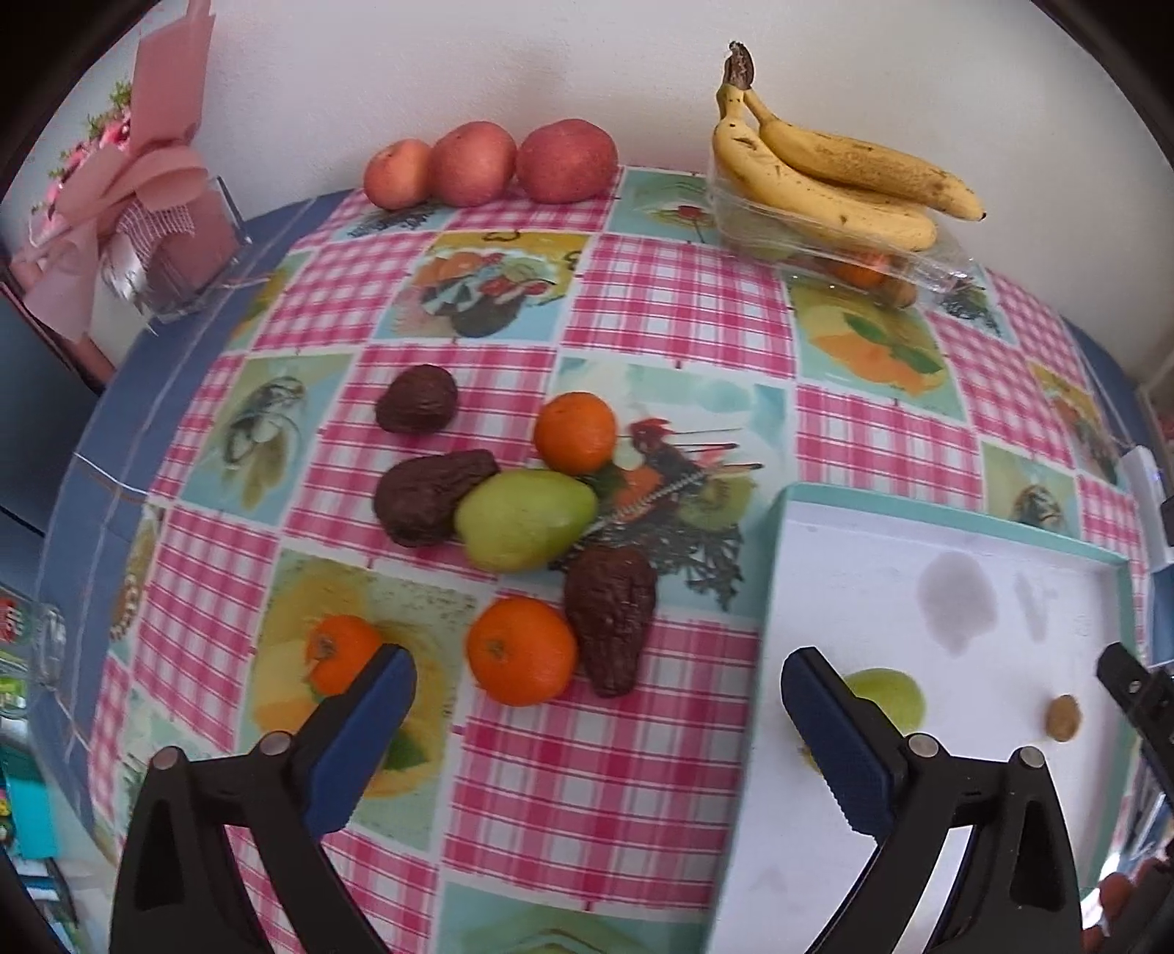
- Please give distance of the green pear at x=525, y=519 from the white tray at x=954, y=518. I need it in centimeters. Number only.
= 18.0
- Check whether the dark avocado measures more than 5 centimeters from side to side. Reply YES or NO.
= NO
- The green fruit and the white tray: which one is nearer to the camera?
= green fruit
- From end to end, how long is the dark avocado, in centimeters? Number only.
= 5.2
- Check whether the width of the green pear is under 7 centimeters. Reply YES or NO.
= YES
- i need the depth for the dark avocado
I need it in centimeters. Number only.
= 14.2
